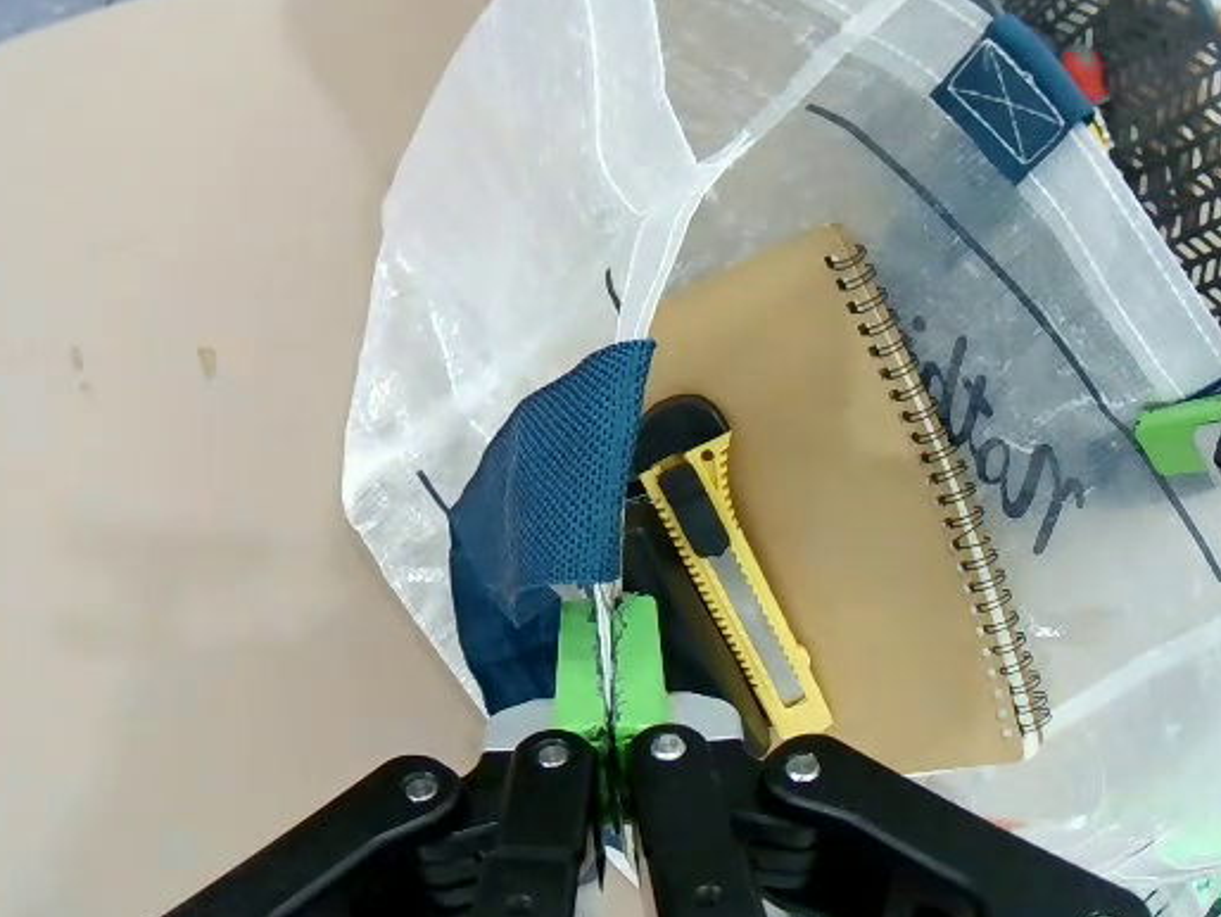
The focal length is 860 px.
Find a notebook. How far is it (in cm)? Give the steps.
Location: (851, 483)
Edge pixels: (764, 566), (966, 470)
Span in the image = √((966 − 764)² + (566 − 470)²) = 224 px
Real span ≈ 6.2 cm
Distance from the camera = focal length × real span / span in the image = 860 × 6.2 / 224 = 23.8 cm
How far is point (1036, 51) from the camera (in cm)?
15.6
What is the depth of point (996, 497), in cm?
21.6
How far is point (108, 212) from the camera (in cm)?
30.7
